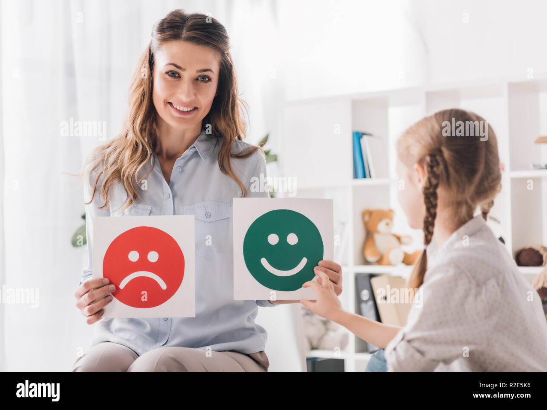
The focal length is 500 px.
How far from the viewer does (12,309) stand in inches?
68.0

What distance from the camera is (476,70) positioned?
2.26m

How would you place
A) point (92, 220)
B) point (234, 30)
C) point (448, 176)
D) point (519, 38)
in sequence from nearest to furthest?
point (448, 176) → point (92, 220) → point (519, 38) → point (234, 30)

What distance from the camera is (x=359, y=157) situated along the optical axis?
2.12 m

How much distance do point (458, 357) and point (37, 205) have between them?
1.49 meters

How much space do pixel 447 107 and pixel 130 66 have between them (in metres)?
1.32

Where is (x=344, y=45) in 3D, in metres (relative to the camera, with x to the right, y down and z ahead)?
(0.36, -0.82, 2.58)

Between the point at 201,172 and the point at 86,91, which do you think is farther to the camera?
the point at 86,91

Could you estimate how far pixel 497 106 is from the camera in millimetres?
2139

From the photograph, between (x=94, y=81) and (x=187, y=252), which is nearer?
(x=187, y=252)

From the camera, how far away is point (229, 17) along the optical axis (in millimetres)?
2643

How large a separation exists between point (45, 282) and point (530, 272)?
68.0 inches

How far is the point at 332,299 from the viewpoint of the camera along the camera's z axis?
102 cm

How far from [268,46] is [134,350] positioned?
199 cm

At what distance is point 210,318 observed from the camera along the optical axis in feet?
3.74

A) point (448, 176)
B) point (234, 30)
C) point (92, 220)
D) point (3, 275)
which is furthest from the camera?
point (234, 30)

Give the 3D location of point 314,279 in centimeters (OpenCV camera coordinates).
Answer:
(8, 15, 103)

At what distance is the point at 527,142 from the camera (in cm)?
196

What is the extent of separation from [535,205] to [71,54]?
73.9 inches

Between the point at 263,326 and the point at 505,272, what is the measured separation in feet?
2.46

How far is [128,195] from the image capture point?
3.80 ft

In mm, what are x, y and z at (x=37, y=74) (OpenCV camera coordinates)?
(-847, -470, 1812)

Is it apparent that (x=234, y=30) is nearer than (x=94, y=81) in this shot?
No
